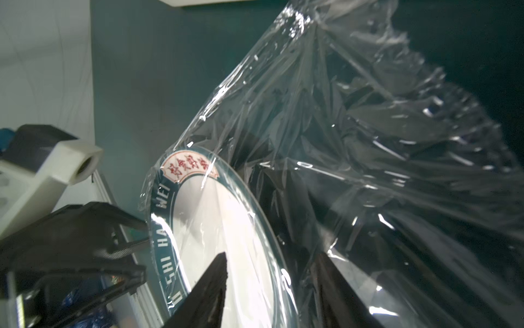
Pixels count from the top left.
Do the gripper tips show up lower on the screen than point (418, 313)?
No.
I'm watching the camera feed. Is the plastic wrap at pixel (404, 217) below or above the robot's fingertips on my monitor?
Above.
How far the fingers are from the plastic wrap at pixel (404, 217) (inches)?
2.6 inches.
